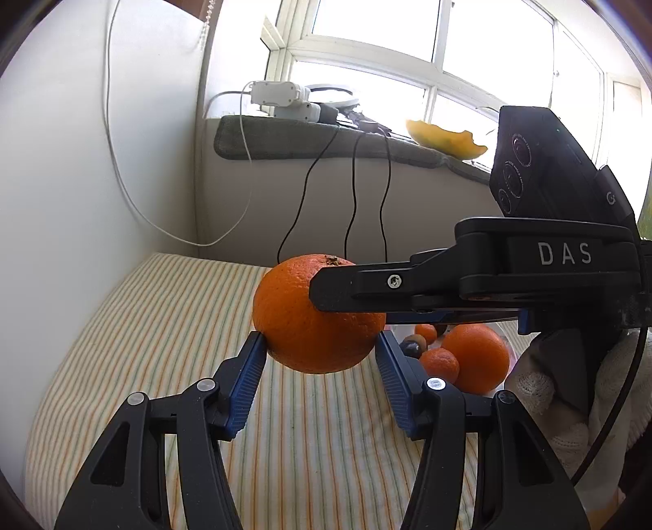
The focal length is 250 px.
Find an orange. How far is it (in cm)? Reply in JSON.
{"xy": [306, 339], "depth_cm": 10.5}
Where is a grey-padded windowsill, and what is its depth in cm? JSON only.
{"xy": [272, 138], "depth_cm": 38.4}
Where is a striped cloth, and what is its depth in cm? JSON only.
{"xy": [320, 457], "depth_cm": 14.9}
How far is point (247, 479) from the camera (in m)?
0.123
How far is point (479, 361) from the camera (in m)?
0.176
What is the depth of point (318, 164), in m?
0.401
